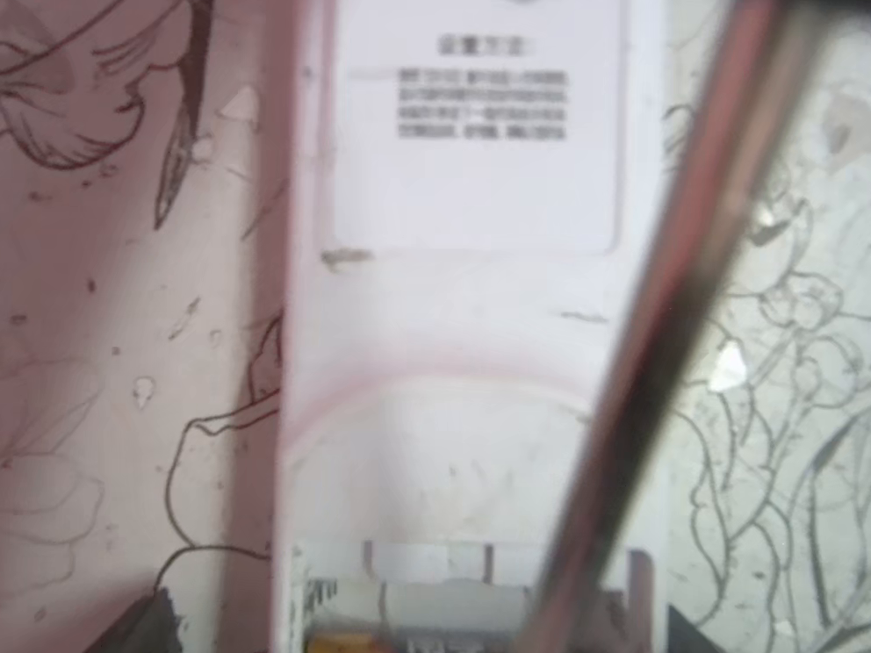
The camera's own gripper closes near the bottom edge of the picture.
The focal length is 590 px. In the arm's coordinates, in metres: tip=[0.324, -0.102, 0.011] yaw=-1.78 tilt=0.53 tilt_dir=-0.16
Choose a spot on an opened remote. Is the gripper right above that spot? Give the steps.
Opened remote: at (457, 350)
Spot straight below the gripper: (396, 642)
Offset right in the picture ≈ 0.009 m
Offset up in the picture ≈ 0.043 m
Picture right, in the arm's axes = (cos(yaw), sin(yaw)) = (cos(-1.78), sin(-1.78)) = (-0.208, -0.978)
Picture up, in the arm's axes = (-sin(yaw), cos(yaw)) = (0.978, -0.208)
Move = offset right · picture right + offset up · picture up = 0.009 · (-0.208, -0.978) + 0.043 · (0.978, -0.208) = (0.040, -0.018) m
Goal = tip + move = (0.324, -0.102) + (0.040, -0.018) = (0.364, -0.120) m
Length of the move = √(0.040² + (-0.018)²) = 0.044 m
Lined up (within 0.02 m)? 0.044 ≥ 0.02, so no
